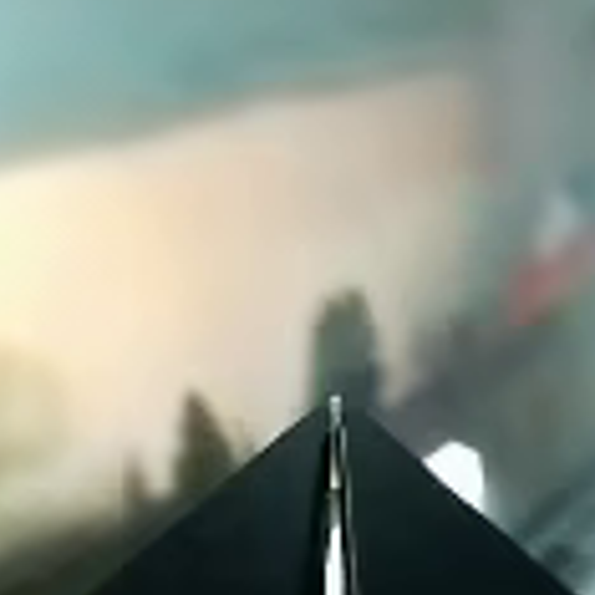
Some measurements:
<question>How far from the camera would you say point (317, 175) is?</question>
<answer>355 mm</answer>
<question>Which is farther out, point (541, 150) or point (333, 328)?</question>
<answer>point (541, 150)</answer>
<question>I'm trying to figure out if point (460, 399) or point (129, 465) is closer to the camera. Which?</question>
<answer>point (129, 465)</answer>
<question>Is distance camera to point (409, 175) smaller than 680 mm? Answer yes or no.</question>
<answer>yes</answer>
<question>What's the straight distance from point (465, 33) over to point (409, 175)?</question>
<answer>57 mm</answer>
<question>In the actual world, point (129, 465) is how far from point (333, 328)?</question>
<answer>89 mm</answer>
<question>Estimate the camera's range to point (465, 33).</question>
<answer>412 mm</answer>
